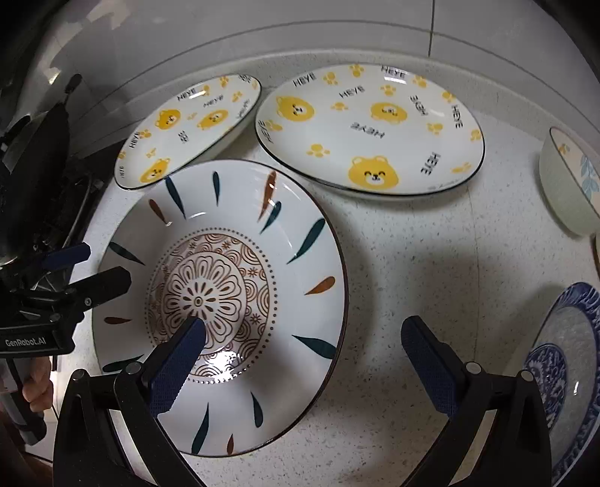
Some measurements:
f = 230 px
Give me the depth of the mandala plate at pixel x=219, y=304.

14.5 centimetres

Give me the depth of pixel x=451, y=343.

10.8 centimetres

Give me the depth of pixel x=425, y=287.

12.3 centimetres

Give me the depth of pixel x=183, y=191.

16.3 centimetres

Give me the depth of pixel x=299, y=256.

13.7 centimetres

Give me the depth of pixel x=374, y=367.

11.4 centimetres

